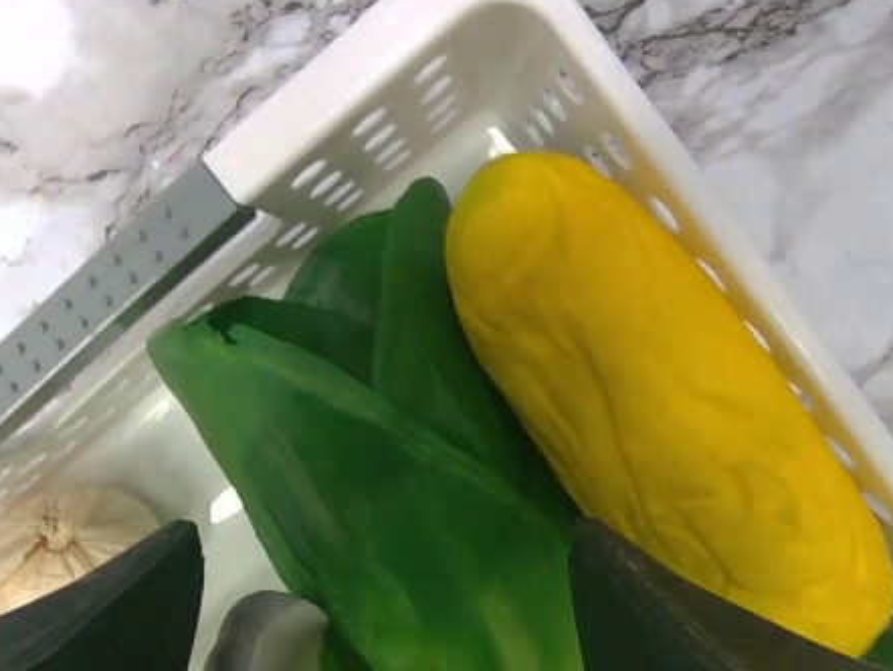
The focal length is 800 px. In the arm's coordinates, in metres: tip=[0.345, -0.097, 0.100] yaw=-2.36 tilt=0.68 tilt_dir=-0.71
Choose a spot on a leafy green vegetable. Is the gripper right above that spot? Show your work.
Leafy green vegetable: pixel (435, 568)
Where the gripper would land: (387, 537)
Gap right in the image ~ 0.009 m
Gap up in the image ~ -0.008 m
Image right, in the arm's axes = (cos(yaw), sin(yaw)) = (cos(-2.36), sin(-2.36)) = (-0.710, -0.704)
Image up, in the arm's axes = (-sin(yaw), cos(yaw)) = (0.704, -0.710)
Move = gap right * image right + gap up * image up = 0.009 * (-0.710, -0.704) + (-0.008) * (0.704, -0.710) = (-0.012, -0.001) m
Goal = tip + move = (0.345, -0.097) + (-0.012, -0.001) = (0.333, -0.098) m
Distance to move = sqrt((-0.012)**2 + (-0.001)**2) = 0.012 m
Lined up (within 0.02 m)? 0.012 < 0.02, so yes
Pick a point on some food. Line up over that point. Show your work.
Food: pixel (663, 417)
Where the gripper would land: (387, 537)
Gap right in the image ~ 0.049 m
Gap up in the image ~ 0.023 m
Image right, in the arm's axes = (cos(yaw), sin(yaw)) = (cos(-2.36), sin(-2.36)) = (-0.710, -0.704)
Image up, in the arm's axes = (-sin(yaw), cos(yaw)) = (0.704, -0.710)
Move = gap right * image right + gap up * image up = 0.049 * (-0.710, -0.704) + 0.023 * (0.704, -0.710) = (-0.019, -0.051) m
Goal = tip + move = (0.345, -0.097) + (-0.019, -0.051) = (0.326, -0.148) m
Distance to move = sqrt((-0.019)**2 + (-0.051)**2) = 0.054 m
Lined up to begin with (within 0.02 m)? 0.054 >= 0.02, so no
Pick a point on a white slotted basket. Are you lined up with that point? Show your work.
White slotted basket: pixel (479, 63)
Where the gripper would land: (387, 537)
Gap right in the image ~ 0.017 m
Gap up in the image ~ 0.090 m
Image right, in the arm's axes = (cos(yaw), sin(yaw)) = (cos(-2.36), sin(-2.36)) = (-0.710, -0.704)
Image up, in the arm's axes = (-sin(yaw), cos(yaw)) = (0.704, -0.710)
Move = gap right * image right + gap up * image up = 0.017 * (-0.710, -0.704) + 0.090 * (0.704, -0.710) = (0.051, -0.076) m
Goal = tip + move = (0.345, -0.097) + (0.051, -0.076) = (0.396, -0.173) m
Distance to move = sqrt(0.051**2 + (-0.076)**2) = 0.092 m
Lined up (within 0.02 m)? 0.092 >= 0.02, so no
